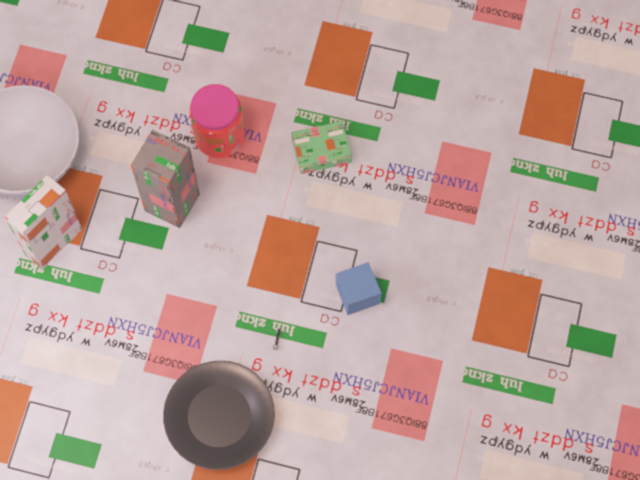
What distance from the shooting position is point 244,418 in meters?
2.359

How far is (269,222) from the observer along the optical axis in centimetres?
248.1

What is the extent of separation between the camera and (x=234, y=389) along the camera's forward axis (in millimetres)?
2376

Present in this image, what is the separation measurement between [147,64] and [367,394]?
27.58 inches

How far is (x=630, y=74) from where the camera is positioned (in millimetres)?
2576

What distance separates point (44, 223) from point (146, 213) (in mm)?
209

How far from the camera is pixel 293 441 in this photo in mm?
2350

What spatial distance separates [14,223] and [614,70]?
1059mm

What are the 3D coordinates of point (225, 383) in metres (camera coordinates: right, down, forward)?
(-0.151, 0.230, 2.378)

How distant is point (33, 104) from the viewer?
2.527 m

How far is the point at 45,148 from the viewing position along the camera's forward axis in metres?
2.524

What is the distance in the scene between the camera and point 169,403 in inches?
92.83

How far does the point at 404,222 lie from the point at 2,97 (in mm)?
711

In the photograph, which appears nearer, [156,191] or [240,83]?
[156,191]

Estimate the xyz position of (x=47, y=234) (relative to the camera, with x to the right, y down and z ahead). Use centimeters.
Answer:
(-43.6, -0.9, 237.3)

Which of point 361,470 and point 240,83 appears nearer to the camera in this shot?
point 361,470
